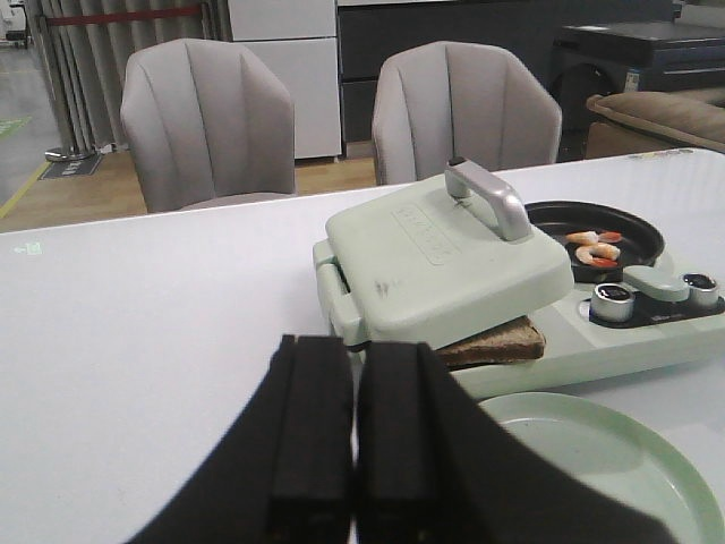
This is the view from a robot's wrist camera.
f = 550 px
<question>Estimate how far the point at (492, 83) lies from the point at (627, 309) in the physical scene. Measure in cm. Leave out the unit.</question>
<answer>105.9</answer>
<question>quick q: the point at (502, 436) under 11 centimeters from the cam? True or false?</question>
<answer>true</answer>
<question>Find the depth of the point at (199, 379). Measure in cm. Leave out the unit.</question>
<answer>51.8</answer>
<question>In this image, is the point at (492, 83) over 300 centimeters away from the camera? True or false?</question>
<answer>false</answer>
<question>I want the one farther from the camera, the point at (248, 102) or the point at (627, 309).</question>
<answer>point at (248, 102)</answer>
